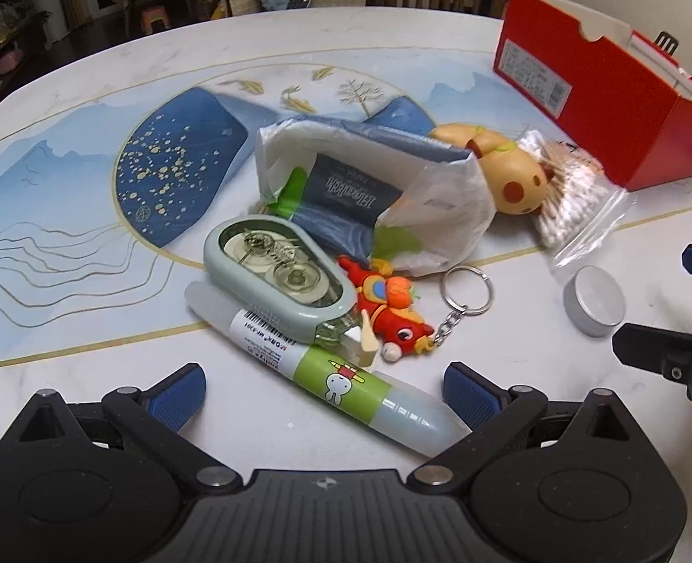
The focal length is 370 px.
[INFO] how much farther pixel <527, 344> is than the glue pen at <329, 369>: 0.031 metres
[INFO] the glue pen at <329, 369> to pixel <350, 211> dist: 0.078 metres
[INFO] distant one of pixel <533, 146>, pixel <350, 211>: pixel <533, 146>
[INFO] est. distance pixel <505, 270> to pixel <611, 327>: 0.072 metres
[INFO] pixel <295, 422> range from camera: 0.146 metres
